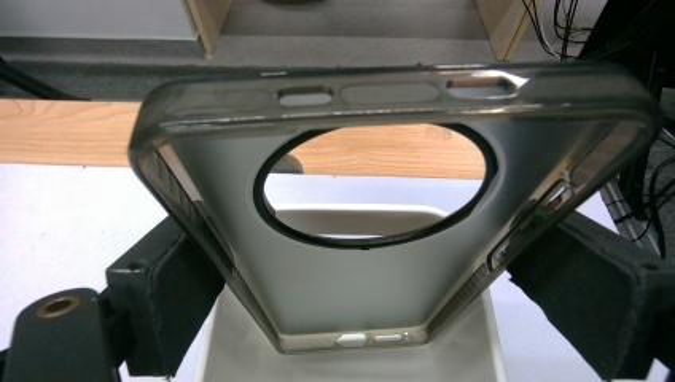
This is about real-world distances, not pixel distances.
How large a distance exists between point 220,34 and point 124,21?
1.170ft

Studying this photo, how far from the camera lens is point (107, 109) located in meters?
0.340

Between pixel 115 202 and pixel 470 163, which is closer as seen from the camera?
pixel 115 202

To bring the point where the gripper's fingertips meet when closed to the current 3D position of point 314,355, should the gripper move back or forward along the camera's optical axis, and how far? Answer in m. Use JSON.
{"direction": "forward", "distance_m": 0.078}

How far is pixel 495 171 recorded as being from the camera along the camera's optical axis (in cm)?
6.0

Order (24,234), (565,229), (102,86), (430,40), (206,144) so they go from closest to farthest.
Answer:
1. (206,144)
2. (565,229)
3. (24,234)
4. (102,86)
5. (430,40)

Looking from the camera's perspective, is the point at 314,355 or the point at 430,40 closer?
the point at 314,355

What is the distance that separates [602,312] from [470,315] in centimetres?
4.8

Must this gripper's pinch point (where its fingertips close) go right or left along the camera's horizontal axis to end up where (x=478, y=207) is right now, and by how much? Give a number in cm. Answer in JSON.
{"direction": "right", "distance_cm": 2.0}

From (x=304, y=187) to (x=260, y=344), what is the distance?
121 mm

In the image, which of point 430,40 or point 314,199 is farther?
point 430,40

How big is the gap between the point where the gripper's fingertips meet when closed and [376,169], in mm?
187

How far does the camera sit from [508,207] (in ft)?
0.226

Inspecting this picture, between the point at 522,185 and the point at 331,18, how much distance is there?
1.666 metres

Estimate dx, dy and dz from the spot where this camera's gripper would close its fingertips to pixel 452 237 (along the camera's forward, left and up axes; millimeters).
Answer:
(-34, -17, -4)

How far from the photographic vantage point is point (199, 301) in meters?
0.082

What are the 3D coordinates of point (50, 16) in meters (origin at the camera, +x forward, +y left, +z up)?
(1.228, 1.023, 0.621)

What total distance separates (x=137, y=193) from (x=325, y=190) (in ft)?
0.468

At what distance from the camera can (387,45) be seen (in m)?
1.437

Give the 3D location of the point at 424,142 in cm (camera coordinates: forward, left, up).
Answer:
(31.1, -7.9, 4.3)

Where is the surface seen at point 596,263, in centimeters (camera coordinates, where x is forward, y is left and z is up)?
(6.8, -5.2, -1.5)

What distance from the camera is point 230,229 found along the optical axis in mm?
72

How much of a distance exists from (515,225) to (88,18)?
5.309 ft

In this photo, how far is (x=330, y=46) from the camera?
142.7cm

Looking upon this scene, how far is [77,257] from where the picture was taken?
23.2 cm

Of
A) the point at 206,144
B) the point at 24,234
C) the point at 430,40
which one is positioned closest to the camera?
the point at 206,144

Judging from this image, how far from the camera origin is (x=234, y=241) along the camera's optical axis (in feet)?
0.247
